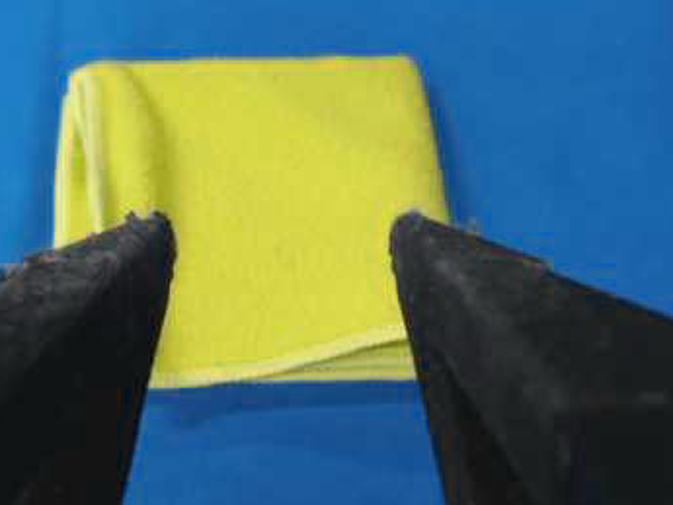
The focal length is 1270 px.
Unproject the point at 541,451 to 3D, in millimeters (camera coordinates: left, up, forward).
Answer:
(-16, -15, 98)

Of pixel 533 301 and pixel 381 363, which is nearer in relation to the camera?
pixel 533 301

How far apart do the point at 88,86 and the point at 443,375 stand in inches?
15.07

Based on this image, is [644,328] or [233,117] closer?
[644,328]

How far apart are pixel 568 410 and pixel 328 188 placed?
14.79 inches

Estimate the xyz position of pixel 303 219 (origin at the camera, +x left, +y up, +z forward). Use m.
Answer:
(0.012, 0.012, 0.455)

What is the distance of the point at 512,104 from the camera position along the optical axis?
519 millimetres

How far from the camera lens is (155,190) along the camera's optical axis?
45.8 centimetres

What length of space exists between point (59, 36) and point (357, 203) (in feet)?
0.600

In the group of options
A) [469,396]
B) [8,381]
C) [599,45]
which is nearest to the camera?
[8,381]

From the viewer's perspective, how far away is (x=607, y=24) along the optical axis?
1.810ft

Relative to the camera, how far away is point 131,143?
0.468m

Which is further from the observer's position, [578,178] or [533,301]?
[578,178]

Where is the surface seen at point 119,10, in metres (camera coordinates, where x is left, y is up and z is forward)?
(0.098, 0.110, 0.570)

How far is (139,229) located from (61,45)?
1.428 ft

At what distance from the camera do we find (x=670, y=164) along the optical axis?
19.42 inches

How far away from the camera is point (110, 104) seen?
48.1 cm

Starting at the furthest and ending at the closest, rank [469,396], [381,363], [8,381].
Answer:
[381,363] > [469,396] > [8,381]

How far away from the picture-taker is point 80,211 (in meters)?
0.463

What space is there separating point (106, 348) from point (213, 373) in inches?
11.64

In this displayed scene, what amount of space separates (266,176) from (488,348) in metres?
0.360

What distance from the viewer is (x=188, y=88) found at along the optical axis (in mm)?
496

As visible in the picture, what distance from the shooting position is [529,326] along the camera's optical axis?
0.107 meters
